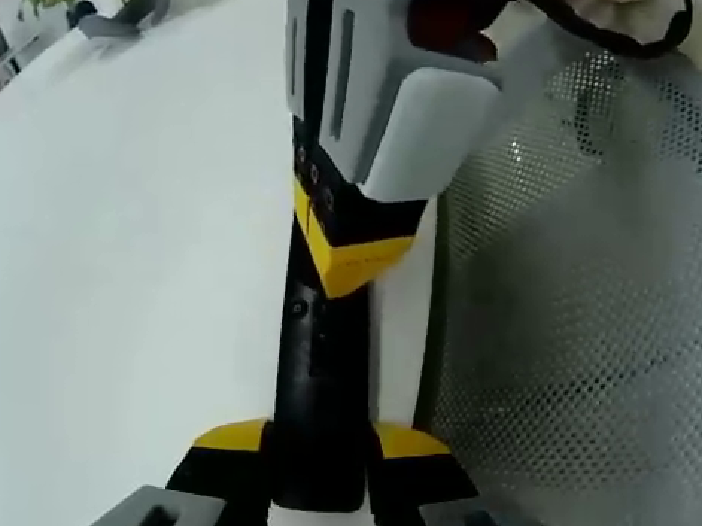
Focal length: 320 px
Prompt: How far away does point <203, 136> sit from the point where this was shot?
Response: 0.197 meters

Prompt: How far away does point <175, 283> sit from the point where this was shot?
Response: 0.146 meters

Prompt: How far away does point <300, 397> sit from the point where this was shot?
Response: 0.107 meters

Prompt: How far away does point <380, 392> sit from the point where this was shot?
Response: 0.129 meters

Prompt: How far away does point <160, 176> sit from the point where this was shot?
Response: 0.179 meters

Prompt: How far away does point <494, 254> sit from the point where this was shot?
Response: 0.153 meters

